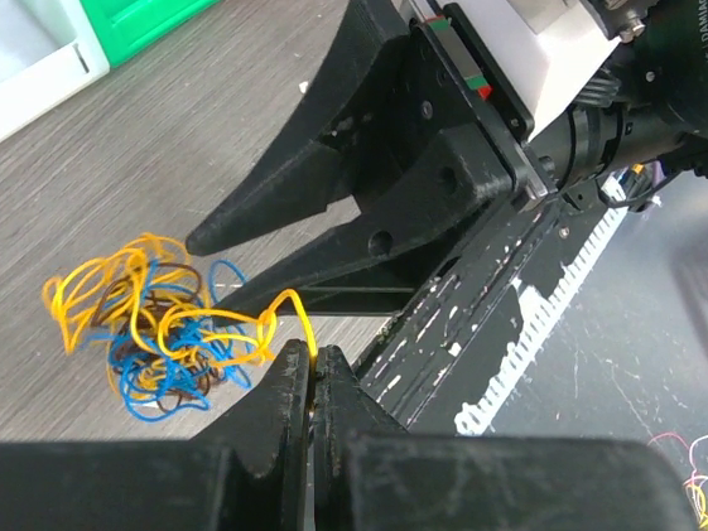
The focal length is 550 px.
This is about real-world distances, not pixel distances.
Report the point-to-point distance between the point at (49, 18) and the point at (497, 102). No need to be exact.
~32 centimetres.

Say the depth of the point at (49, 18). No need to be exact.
~35 centimetres.

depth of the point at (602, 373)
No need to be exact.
~57 centimetres.

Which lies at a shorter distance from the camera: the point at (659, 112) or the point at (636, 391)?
The point at (659, 112).

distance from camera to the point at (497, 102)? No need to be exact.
~16 centimetres.

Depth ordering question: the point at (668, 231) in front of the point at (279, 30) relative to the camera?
No.

